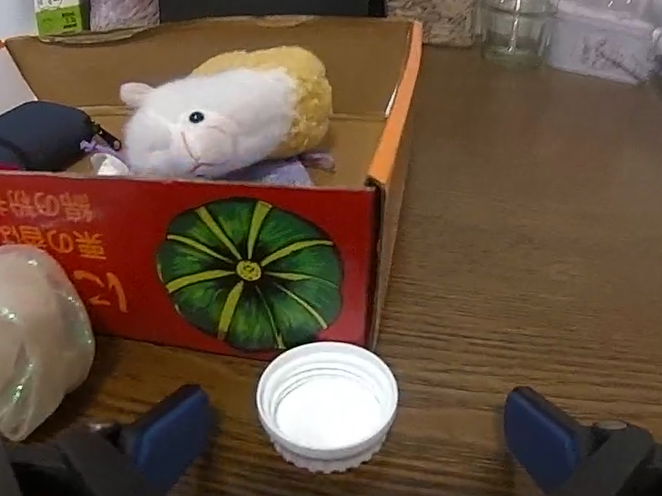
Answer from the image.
0.065 m of clearance, enough for the white cap seen at (327, 399)? Answer yes or no.
=> Yes.
